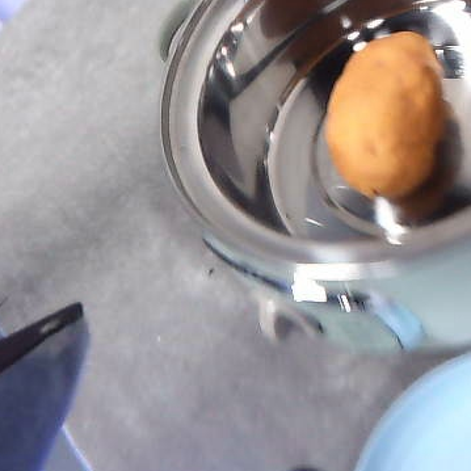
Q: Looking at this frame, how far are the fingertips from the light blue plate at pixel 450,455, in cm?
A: About 22.2 cm straight-line.
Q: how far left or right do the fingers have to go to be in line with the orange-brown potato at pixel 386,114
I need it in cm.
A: Roughly 4.7 cm right.
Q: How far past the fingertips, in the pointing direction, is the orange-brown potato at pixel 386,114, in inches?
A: Estimated 7.3 in.
